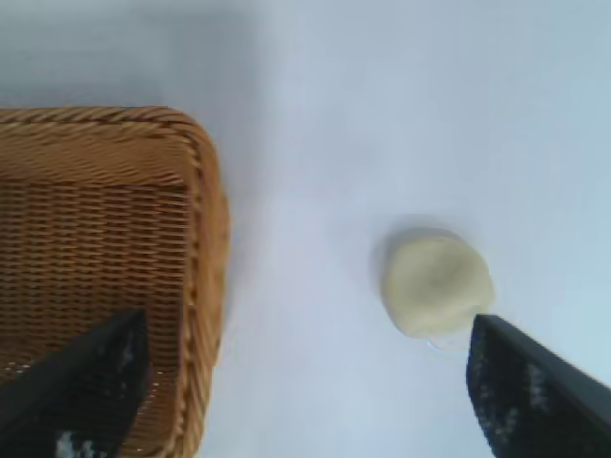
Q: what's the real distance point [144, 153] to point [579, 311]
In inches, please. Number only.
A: 10.1
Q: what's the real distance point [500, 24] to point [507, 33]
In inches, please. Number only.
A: 0.3
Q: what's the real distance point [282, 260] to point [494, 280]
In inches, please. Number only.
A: 5.1
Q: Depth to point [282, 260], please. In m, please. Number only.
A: 0.316
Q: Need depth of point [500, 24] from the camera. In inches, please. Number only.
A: 11.6
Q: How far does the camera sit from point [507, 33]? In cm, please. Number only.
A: 29.3
